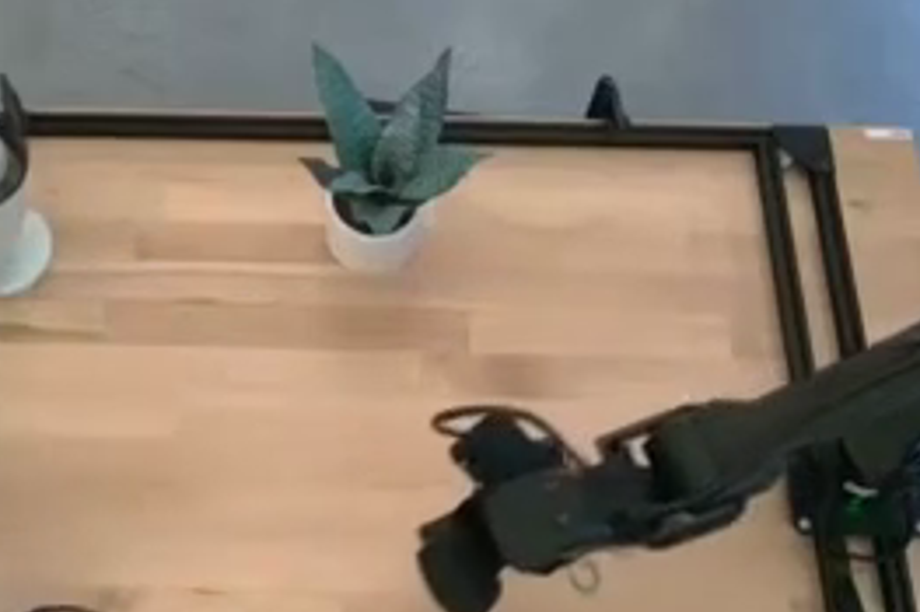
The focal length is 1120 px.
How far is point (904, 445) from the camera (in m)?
0.882
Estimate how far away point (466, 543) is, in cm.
78.8
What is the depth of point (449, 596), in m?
0.783
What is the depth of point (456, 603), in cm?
78.2
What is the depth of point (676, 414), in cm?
74.0
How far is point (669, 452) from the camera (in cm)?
72.7
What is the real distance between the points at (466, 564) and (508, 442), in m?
0.096
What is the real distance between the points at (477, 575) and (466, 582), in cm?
1.3
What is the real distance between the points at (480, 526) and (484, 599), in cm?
5.8
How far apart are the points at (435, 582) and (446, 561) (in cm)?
2.1
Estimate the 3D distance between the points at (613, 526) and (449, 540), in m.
0.120
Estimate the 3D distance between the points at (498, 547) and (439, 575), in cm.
6.3
